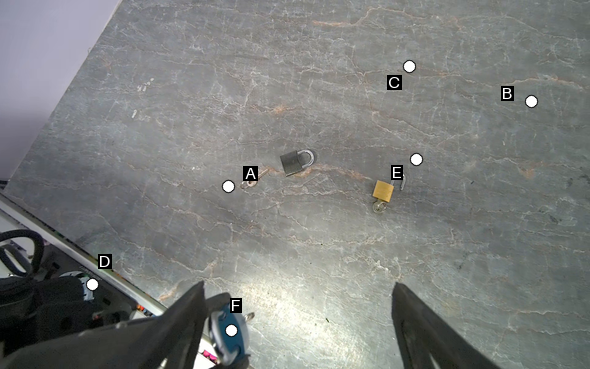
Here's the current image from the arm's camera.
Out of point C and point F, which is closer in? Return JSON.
{"result": "point F"}
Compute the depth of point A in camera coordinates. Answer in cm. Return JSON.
{"result_cm": 33.9}
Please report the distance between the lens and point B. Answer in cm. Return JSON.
{"result_cm": 31.5}
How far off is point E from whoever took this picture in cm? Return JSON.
{"result_cm": 31.6}
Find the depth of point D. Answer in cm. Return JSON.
{"result_cm": 31.4}
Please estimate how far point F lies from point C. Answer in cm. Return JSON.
{"result_cm": 40.6}
